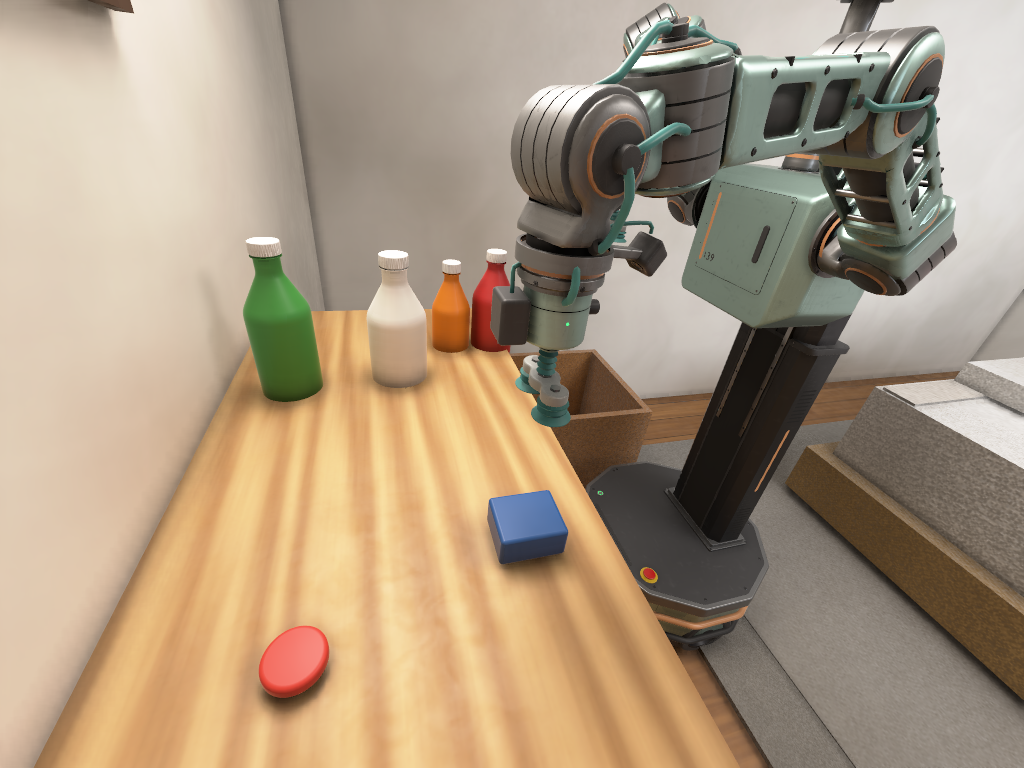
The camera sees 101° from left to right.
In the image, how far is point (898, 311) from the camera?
262.2 centimetres

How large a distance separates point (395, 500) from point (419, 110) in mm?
1423

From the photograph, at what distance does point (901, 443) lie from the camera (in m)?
1.469

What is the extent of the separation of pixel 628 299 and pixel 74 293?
1.965 m

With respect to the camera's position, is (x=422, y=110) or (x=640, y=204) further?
(x=640, y=204)

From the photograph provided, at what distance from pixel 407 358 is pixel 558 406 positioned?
382mm

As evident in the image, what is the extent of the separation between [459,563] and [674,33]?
450 mm

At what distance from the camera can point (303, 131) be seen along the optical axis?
1.369 metres

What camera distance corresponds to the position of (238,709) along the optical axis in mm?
304

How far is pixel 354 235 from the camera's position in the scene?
157.1 centimetres

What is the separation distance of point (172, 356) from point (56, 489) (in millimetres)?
212

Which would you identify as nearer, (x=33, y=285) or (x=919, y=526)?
(x=33, y=285)

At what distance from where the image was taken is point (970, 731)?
111.1 cm

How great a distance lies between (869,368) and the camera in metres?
2.851

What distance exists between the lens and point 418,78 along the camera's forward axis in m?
1.376

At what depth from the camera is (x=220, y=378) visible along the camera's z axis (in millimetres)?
607

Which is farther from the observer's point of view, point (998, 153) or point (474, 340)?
point (998, 153)

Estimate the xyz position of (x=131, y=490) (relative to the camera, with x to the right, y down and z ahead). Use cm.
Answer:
(-34.8, 9.8, 38.7)

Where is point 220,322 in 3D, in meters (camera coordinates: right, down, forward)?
(-0.428, -0.090, 0.622)

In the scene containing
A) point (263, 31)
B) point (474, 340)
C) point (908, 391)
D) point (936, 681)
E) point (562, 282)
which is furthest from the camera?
point (908, 391)

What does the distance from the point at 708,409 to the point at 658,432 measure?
0.970 metres

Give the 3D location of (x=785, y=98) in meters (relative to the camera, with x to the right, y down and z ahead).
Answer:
(0.201, -0.210, 0.311)

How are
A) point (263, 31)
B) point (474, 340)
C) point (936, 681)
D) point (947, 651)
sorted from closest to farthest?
1. point (474, 340)
2. point (263, 31)
3. point (936, 681)
4. point (947, 651)
